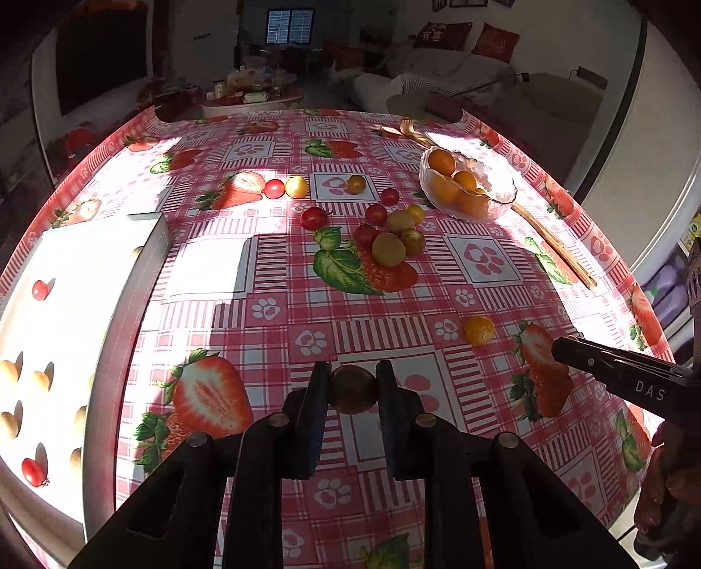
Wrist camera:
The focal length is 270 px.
How much distance separates the camera from the dark brownish fruit at x=352, y=389 in centimetres?
Answer:
10.8
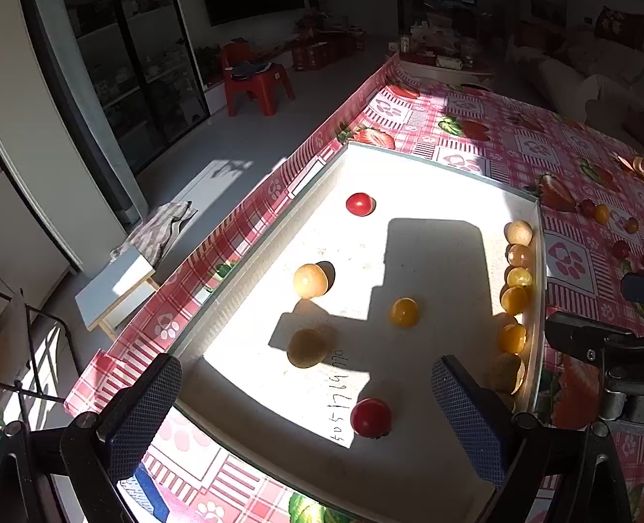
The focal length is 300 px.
How much distance separates the camera from the white tray at x=406, y=163 in centimetres?
Answer:
28.3
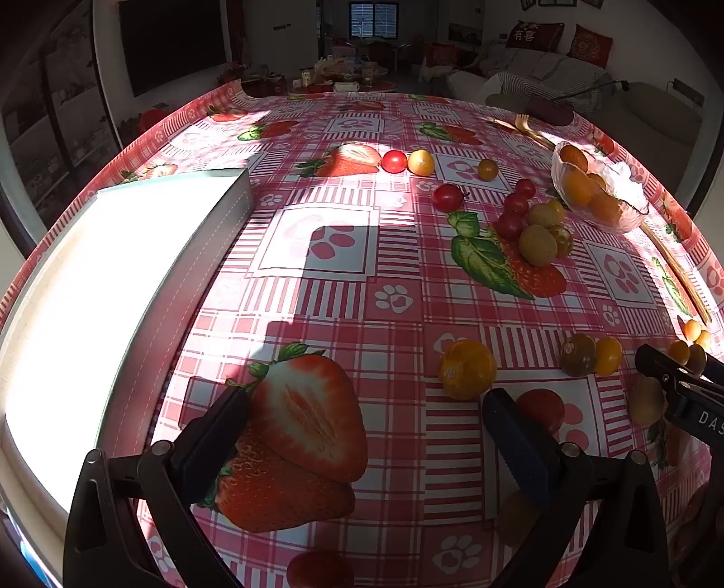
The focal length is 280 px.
How much distance separates the camera from the spot at pixel x=231, y=462 in centimetres?
Answer:
9.3
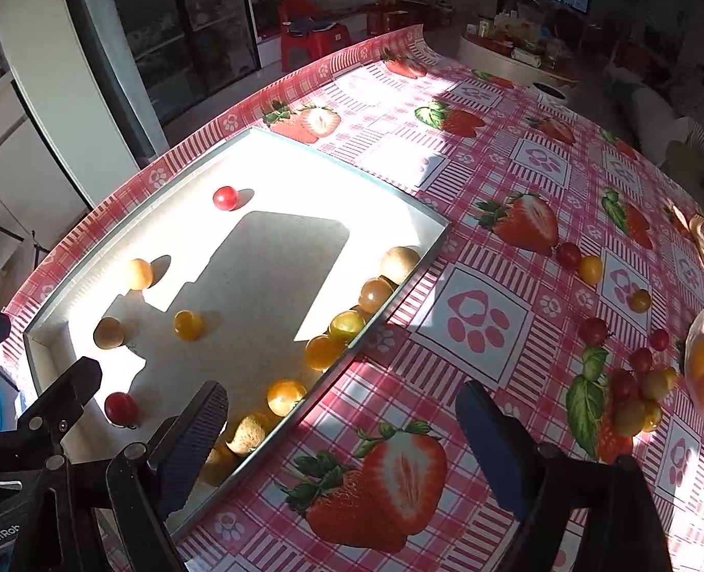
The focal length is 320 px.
How much distance separates the camera from the spot at pixel x=501, y=408 in centimetres?
Answer:
16.7
